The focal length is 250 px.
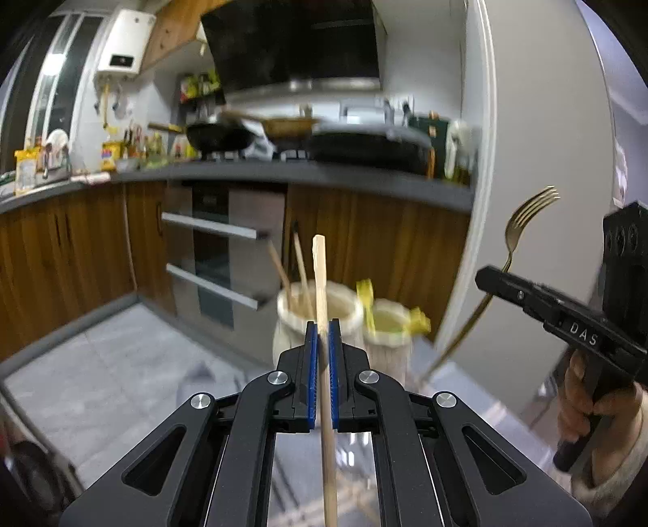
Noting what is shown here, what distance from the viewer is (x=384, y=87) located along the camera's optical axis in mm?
871

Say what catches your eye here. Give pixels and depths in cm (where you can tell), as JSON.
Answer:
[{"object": "white holder", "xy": [352, 316]}, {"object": "white rounded wall", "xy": [557, 121]}, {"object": "kitchen counter", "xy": [283, 170], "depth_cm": 55.3}, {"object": "pale wooden chopstick", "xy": [320, 276], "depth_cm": 15.2}]

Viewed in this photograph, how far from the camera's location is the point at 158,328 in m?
1.076

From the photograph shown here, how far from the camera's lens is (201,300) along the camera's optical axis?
89.2 centimetres

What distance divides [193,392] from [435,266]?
0.507 meters

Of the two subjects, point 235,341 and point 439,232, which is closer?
point 439,232

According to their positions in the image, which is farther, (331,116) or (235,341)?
(331,116)

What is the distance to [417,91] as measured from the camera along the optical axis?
2.699ft

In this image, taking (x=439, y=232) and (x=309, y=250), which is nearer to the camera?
(x=439, y=232)

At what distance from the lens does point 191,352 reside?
0.986 metres

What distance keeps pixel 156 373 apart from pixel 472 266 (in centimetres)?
114.3

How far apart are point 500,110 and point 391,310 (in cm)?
37.5

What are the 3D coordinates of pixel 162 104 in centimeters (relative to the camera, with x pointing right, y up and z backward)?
(-112.5, 113.9, -118.2)

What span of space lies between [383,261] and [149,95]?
182.5cm

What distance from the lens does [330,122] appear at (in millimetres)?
487

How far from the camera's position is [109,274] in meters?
0.988

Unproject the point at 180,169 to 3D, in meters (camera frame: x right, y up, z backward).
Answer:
(-0.485, 0.334, -0.698)

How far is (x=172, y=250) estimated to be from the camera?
88.5 centimetres
